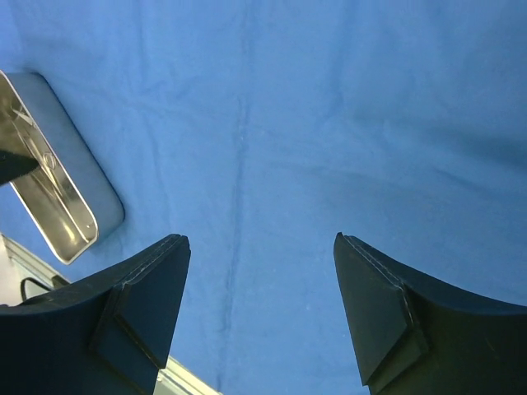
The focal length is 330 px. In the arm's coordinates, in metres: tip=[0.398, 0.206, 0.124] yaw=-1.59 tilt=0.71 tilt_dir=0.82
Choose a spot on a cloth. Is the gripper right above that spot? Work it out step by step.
Cloth: pixel (329, 123)
Spot straight below the gripper: (340, 170)
Error right in the picture ≈ -0.012 m
Error up in the picture ≈ 0.033 m
Picture right, in the arm's axes = (cos(yaw), sin(yaw)) = (cos(-1.59), sin(-1.59)) = (-0.019, -1.000)
Picture up, in the arm's axes = (-sin(yaw), cos(yaw)) = (1.000, -0.019)
Move = error right × picture right + error up × picture up = -0.012 × (-0.019, -1.000) + 0.033 × (1.000, -0.019) = (0.033, 0.011) m
Target = tip + move = (0.398, 0.206) + (0.033, 0.011) = (0.431, 0.217) m
Length of the move = √(0.033² + 0.011²) = 0.035 m
Lined up (within 0.02 m)? 0.035 ≥ 0.02, so no
